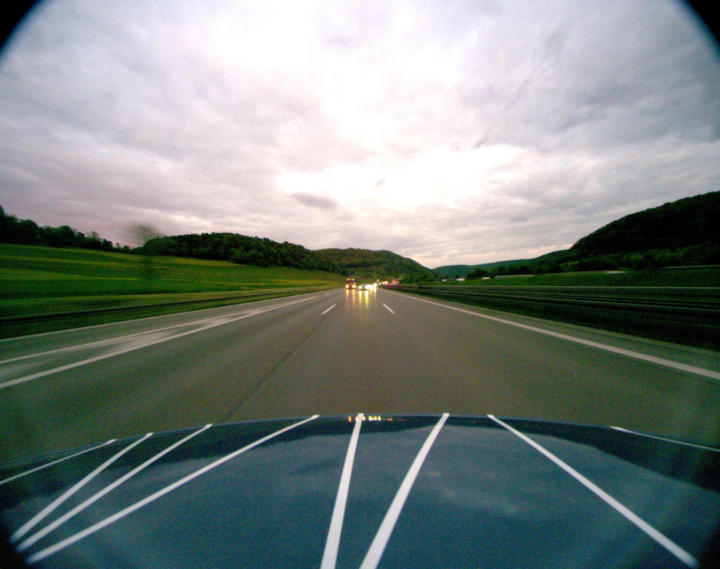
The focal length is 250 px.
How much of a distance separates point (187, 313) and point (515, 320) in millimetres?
19421

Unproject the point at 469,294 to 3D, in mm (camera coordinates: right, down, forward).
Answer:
(7813, 488, 18329)

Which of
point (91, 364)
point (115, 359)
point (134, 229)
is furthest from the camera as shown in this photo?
point (134, 229)

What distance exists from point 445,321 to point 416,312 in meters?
3.54

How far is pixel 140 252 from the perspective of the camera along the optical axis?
32851 mm

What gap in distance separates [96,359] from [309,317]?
757 centimetres

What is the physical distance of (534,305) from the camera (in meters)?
9.98

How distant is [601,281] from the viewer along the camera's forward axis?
1180 inches

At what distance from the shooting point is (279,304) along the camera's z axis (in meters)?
22.1

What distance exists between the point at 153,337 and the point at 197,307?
52.3ft

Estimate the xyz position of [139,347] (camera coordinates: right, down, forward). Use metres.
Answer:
(-6.45, 1.74, 7.34)

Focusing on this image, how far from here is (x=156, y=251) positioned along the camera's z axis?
35.3 metres

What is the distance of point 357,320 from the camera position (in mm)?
11332

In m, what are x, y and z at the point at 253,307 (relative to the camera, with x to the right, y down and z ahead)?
(-8.68, 1.59, 20.25)

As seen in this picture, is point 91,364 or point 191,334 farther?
point 191,334

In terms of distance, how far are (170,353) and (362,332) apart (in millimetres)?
5449

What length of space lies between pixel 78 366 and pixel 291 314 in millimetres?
8961

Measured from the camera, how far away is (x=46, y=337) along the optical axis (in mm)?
9835

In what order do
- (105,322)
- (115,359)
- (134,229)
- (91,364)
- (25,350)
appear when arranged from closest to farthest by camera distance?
(91,364)
(115,359)
(25,350)
(105,322)
(134,229)

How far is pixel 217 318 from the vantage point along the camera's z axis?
1365 cm

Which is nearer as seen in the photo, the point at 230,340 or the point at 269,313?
the point at 230,340

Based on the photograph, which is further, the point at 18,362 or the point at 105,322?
the point at 105,322

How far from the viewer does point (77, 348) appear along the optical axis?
751 centimetres
